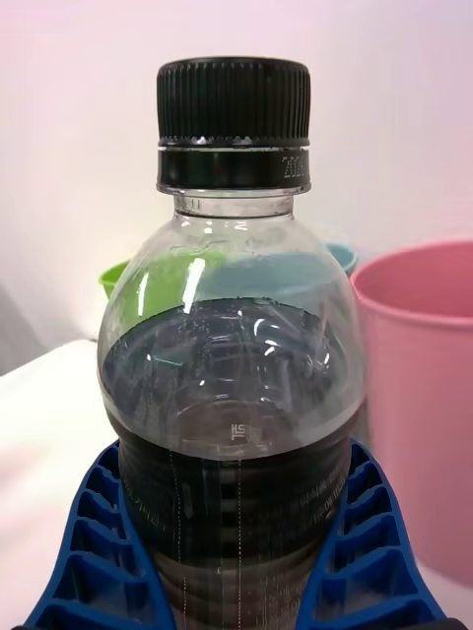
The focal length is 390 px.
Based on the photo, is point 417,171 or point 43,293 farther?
point 43,293

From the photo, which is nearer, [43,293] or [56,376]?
[56,376]

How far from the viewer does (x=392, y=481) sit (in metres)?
0.30

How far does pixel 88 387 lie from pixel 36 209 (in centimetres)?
39.0

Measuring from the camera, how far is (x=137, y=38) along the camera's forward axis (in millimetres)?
480

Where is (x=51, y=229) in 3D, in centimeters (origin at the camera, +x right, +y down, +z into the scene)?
(-37.4, -18.3, 79.8)

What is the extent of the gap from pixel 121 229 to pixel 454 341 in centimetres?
57.2

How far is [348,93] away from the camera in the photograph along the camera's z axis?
14.35 inches

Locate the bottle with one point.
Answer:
(234,394)

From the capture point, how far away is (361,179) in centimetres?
39.0

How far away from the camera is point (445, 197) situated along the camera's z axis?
35.1 centimetres

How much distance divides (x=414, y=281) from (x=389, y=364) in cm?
12.3

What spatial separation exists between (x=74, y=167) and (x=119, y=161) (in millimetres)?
127

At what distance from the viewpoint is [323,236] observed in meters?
0.44

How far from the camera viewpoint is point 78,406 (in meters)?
0.67

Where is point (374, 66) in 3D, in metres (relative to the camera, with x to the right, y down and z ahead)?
(0.128, -0.226, 0.343)

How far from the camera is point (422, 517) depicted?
28.5 centimetres

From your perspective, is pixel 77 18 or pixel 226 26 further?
pixel 77 18
